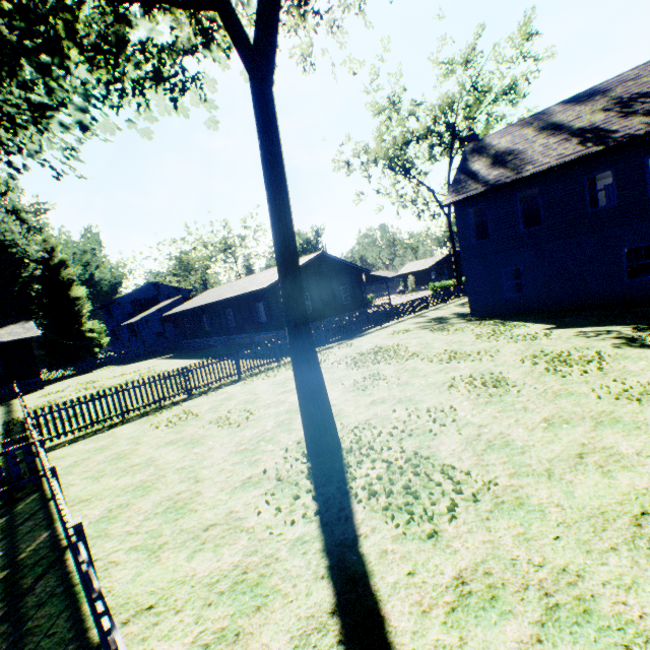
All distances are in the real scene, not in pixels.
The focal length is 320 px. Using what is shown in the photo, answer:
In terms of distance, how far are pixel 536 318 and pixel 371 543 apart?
50.7 feet

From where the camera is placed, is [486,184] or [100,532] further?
[486,184]

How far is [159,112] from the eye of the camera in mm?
10812

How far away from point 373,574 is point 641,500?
3.27 m

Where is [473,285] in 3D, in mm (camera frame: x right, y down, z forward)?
(8856, -2327, 19344)

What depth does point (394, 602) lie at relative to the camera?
3.19m

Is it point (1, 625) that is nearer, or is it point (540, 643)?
point (540, 643)

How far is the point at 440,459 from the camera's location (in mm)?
5469

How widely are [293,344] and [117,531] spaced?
13.6 ft

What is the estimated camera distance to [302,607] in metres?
3.32

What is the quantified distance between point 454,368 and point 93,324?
136 feet

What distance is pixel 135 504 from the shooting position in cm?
599

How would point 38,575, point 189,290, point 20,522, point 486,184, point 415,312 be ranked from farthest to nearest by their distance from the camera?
point 189,290 → point 415,312 → point 486,184 → point 20,522 → point 38,575

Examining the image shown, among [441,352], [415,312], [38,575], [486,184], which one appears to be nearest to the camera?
[38,575]

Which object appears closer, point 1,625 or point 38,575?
point 1,625

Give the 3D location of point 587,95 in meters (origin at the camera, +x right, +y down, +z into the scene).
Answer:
(14.19, -12.38, 17.56)

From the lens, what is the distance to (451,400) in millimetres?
7844

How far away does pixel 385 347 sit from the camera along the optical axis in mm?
15578

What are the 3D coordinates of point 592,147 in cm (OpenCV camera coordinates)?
(1204, -797, 1462)

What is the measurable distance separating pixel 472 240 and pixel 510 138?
691cm

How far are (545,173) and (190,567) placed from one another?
65.1ft

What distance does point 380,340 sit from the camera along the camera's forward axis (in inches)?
715

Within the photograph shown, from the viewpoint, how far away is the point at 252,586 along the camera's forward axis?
3.70 m
